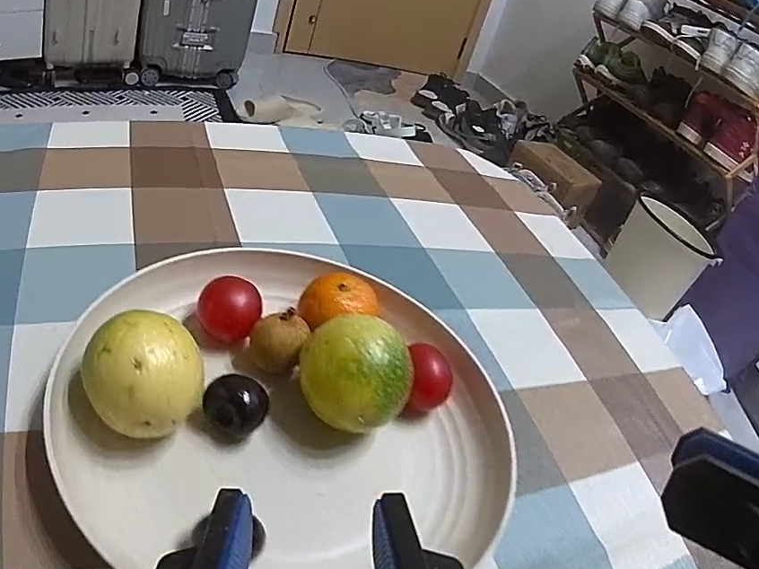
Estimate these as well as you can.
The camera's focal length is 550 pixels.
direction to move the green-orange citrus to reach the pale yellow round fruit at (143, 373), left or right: left
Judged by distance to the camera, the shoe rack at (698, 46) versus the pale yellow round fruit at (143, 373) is farther.
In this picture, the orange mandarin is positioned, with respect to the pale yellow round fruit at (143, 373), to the right.
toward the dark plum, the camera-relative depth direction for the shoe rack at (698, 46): closer
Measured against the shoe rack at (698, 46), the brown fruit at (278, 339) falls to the left in the image.
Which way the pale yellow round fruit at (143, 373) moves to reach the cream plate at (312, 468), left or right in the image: right.
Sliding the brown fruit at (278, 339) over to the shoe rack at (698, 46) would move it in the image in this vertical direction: up.
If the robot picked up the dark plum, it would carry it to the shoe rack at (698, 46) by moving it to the right in the frame.
